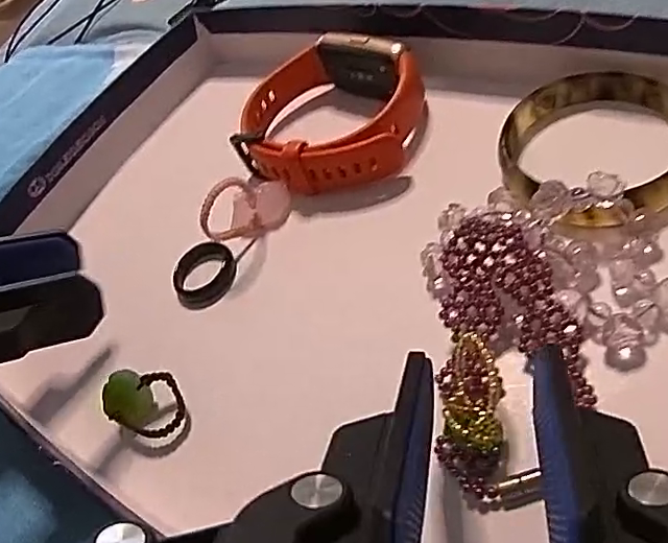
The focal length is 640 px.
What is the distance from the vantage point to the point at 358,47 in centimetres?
21.9

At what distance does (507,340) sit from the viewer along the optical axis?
5.85 inches

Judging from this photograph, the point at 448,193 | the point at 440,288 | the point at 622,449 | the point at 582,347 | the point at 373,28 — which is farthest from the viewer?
the point at 373,28

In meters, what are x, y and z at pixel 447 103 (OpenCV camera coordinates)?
(0.039, -0.058, 0.216)

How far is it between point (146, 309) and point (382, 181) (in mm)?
89

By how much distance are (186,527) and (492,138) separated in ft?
0.484

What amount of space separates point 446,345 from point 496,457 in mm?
34

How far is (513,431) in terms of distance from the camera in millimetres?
137

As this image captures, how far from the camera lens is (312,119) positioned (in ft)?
0.791

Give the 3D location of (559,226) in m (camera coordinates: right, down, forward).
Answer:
(0.057, -0.011, 0.156)

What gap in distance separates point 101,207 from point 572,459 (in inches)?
8.87

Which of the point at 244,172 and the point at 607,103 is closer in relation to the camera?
the point at 607,103

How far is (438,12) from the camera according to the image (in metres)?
0.211

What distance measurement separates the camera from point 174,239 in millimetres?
226

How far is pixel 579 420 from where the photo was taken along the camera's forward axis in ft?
0.309

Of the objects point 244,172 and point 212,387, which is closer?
point 212,387

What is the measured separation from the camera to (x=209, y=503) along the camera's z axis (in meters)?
0.155

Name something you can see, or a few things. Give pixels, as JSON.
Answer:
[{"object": "horn bangle", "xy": [600, 147]}, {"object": "green-stone ring", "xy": [141, 403]}, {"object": "black ring", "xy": [204, 275]}, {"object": "orange watch", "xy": [334, 121]}]
